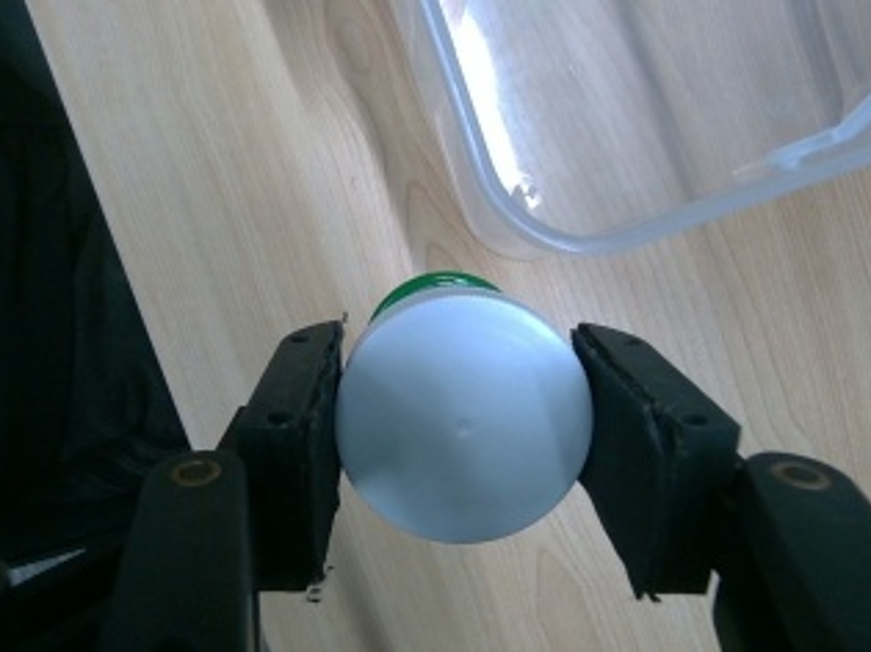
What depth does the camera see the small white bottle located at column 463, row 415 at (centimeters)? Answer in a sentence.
From the viewpoint of this photo, the small white bottle located at column 463, row 415 is 8.7 centimeters away.

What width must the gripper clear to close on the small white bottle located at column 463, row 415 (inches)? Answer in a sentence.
The width of the small white bottle located at column 463, row 415 is 1.5 inches.

